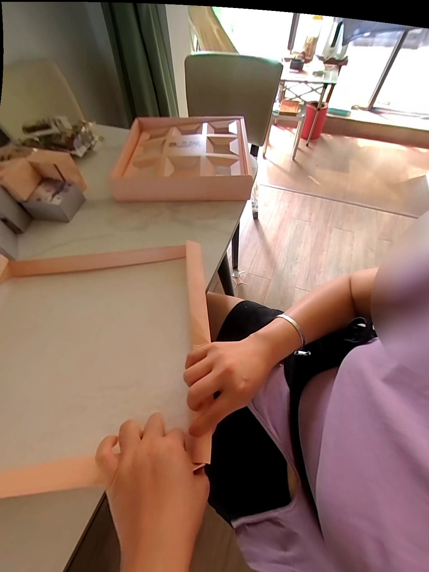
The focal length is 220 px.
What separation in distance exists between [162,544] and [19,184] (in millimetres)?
621

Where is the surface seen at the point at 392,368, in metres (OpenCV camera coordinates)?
(0.186, 0.086, 0.228)

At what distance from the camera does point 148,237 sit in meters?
0.480

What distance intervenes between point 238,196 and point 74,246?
384 millimetres

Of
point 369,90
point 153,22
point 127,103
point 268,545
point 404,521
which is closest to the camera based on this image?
point 404,521

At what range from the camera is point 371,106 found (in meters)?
1.793

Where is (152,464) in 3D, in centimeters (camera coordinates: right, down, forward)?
(-6.2, 17.8, 21.8)

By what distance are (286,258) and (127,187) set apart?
102.8 cm

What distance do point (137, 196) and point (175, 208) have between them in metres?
0.099

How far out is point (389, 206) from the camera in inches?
57.78

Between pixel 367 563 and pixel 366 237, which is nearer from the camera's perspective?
pixel 367 563

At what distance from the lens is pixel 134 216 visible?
0.504 metres

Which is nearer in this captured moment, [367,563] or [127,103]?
[367,563]

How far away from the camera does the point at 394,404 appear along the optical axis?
20.6 centimetres

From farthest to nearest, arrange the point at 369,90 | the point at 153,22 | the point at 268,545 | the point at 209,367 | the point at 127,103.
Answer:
1. the point at 369,90
2. the point at 127,103
3. the point at 153,22
4. the point at 268,545
5. the point at 209,367

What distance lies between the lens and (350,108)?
1.745 metres

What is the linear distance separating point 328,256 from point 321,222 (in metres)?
0.287

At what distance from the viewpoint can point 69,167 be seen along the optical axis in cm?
51.3

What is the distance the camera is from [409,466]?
0.549 feet

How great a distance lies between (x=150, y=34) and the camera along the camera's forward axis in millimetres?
1156

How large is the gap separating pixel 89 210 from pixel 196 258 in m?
0.328

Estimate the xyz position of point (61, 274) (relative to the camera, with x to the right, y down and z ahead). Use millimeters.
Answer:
(-276, -21, 395)

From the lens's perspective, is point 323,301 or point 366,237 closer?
point 323,301
